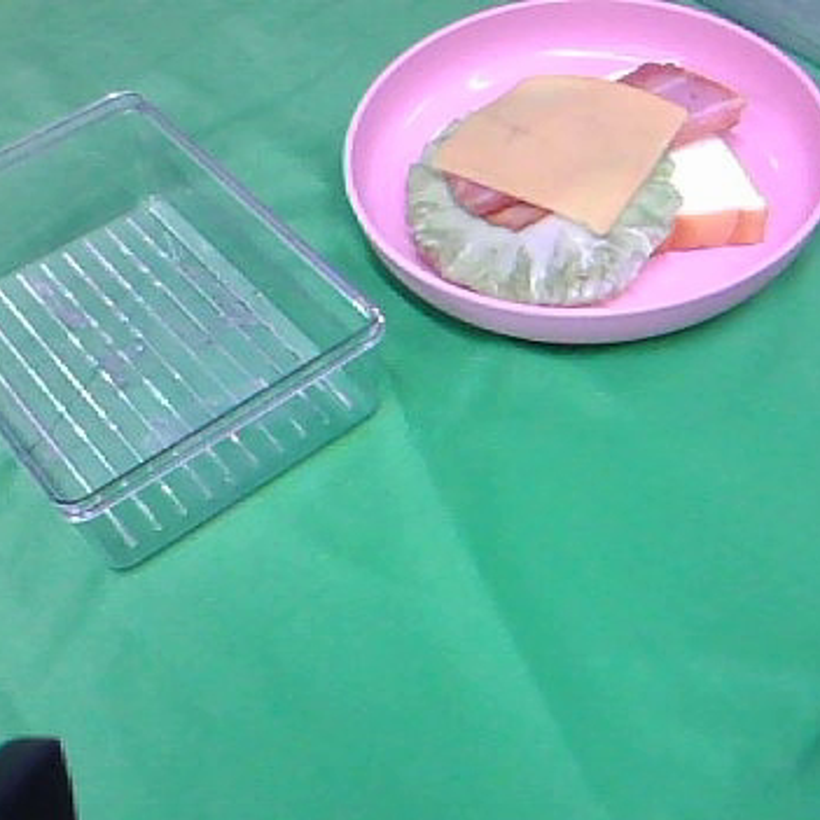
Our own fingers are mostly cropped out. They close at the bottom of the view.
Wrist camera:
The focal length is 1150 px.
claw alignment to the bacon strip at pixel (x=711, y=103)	11.7 cm to the right / 5.8 cm up
